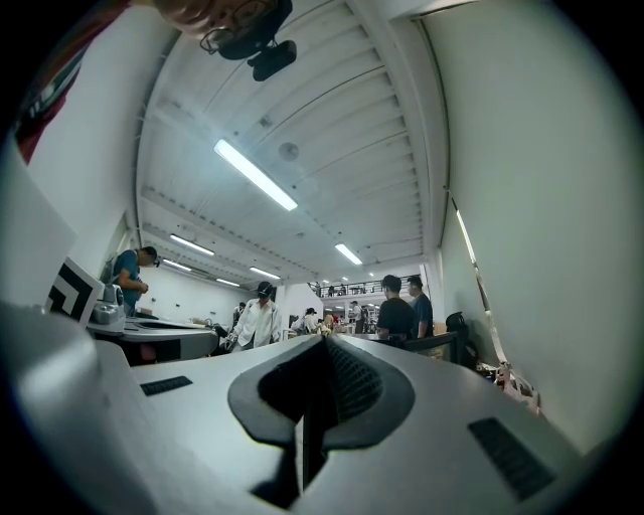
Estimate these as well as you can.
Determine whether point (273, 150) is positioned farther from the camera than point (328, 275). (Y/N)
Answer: N
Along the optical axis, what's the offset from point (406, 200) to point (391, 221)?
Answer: About 0.55 metres further away.
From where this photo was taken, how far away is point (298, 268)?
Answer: Point (298, 268) sits about 5.15 metres away.
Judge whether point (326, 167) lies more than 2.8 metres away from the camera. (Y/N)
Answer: N
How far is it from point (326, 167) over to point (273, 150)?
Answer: 0.73 metres or so.
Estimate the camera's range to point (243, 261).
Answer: It's about 5.05 metres away.
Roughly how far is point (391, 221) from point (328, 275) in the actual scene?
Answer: The distance is about 2.71 metres.
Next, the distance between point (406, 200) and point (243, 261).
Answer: Just about 5.22 metres.
